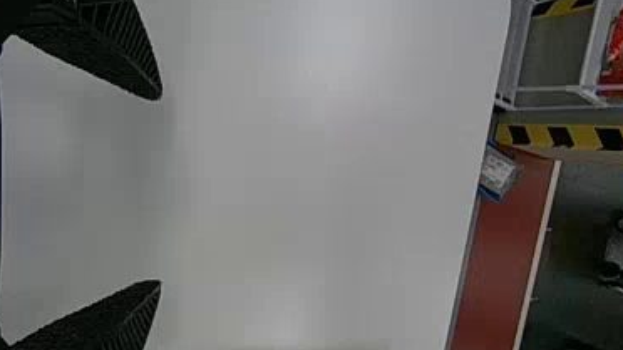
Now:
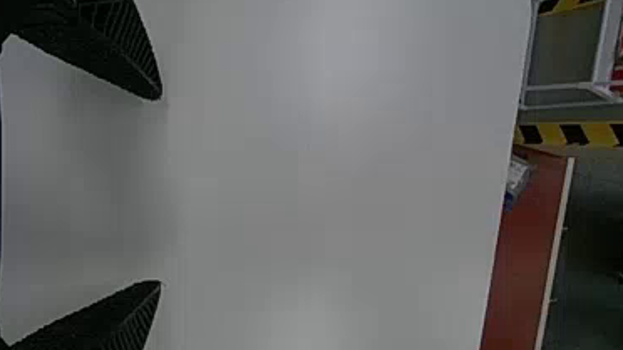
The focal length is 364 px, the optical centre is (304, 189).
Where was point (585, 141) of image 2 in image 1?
[570, 144]
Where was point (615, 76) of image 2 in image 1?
[602, 80]
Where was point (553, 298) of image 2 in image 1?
[534, 297]
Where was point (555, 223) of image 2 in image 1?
[539, 224]
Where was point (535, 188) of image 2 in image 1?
[521, 188]
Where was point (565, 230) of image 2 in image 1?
[548, 231]
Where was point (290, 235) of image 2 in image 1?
[264, 208]
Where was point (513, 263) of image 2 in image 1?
[496, 261]
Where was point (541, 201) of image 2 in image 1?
[527, 202]
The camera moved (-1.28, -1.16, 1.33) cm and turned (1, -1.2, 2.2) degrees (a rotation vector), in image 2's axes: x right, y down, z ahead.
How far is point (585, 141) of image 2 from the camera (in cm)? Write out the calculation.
Match in image 1: (570, 144)
Lens distortion: small
With the camera's turn undone = (570, 144) rotated by (-1, 1.2, -2.2) degrees = (579, 139)
Parallax in x = 579 - 585 = -6 px, too small to triangulate
Depth ≈ 164.4 cm
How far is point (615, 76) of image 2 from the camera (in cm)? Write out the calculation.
Match in image 1: (602, 80)
Lens distortion: small
With the camera's turn undone = (602, 80) rotated by (-1, 1.2, -2.2) degrees = (609, 73)
Parallax in x = 609 - 615 = -6 px, too small to triangulate
Depth ≈ 137.4 cm
